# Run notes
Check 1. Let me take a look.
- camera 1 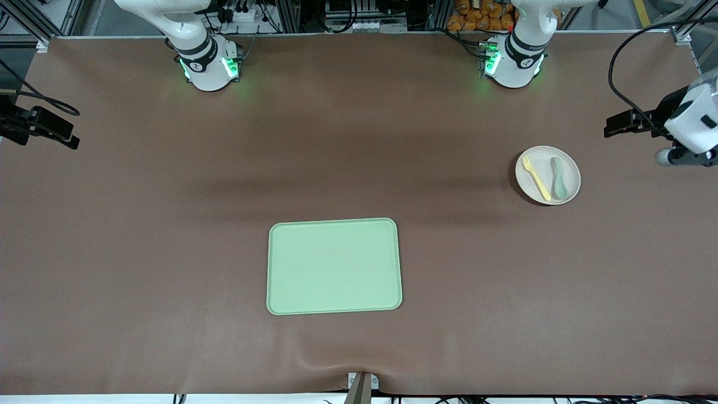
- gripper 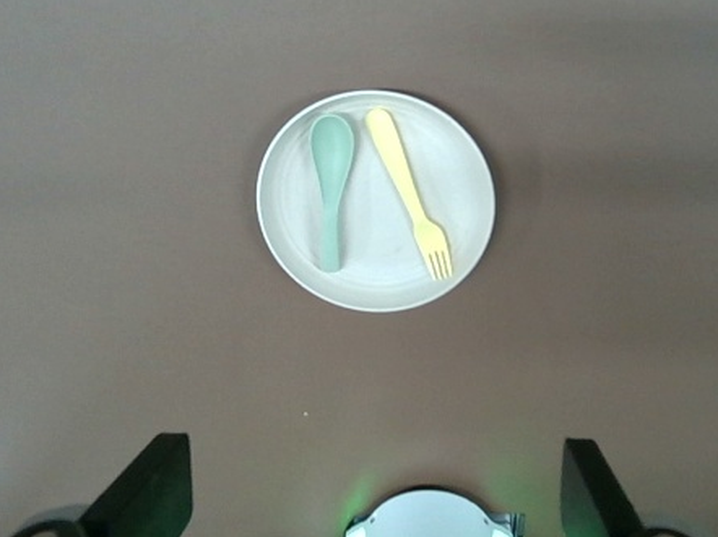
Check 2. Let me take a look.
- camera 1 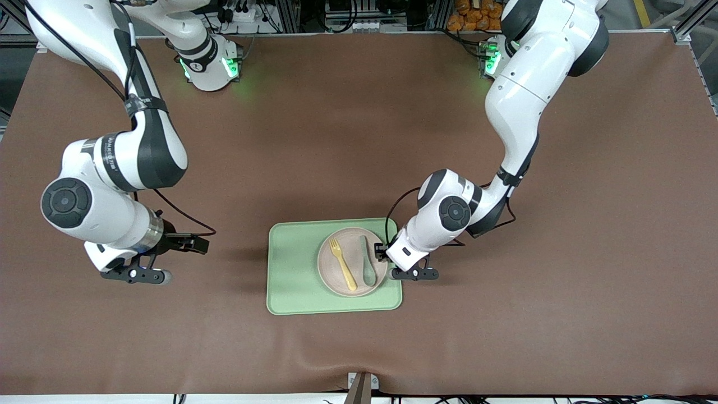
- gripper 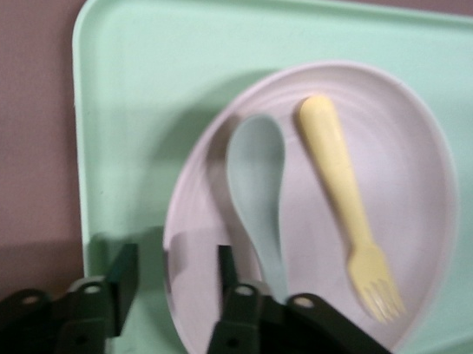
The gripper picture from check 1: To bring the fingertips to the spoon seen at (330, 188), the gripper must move 64 mm left, 70 mm up and 378 mm forward.
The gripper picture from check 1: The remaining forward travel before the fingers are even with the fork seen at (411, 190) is 380 mm.
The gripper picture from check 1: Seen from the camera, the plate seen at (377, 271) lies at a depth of 576 mm.
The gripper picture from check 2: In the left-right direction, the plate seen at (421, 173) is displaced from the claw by 165 mm right.
